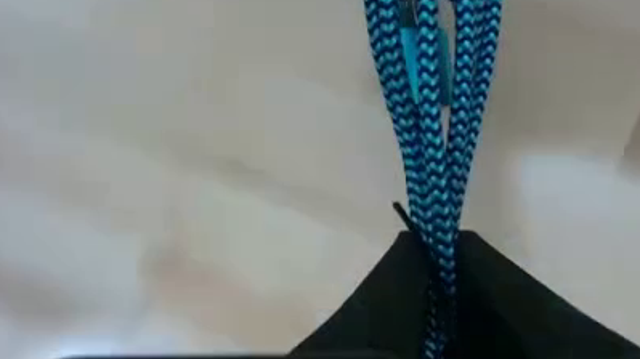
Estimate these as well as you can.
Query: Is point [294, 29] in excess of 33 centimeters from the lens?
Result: no
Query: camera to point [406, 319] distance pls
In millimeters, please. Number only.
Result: 68
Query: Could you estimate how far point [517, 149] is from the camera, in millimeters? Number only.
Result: 129
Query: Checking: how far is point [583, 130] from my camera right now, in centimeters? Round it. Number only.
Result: 12
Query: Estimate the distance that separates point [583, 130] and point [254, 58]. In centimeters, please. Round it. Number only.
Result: 9
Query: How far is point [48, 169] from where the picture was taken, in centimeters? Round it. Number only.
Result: 21
